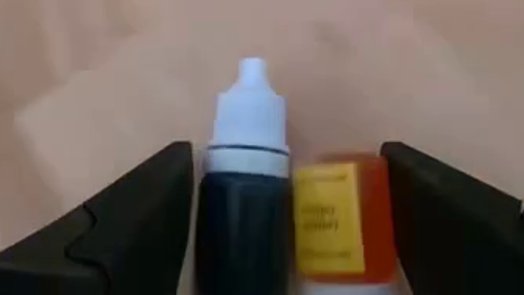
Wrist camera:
Q: Looking at a see-through print of this image from behind, is the dark bottle @ 242,225 to the right or left of the orange bottle @ 332,220?
A: right
Q: If this photo were flipped top to bottom, would the orange bottle @ 332,220 appear to the right or left of the dark bottle @ 242,225?
A: right
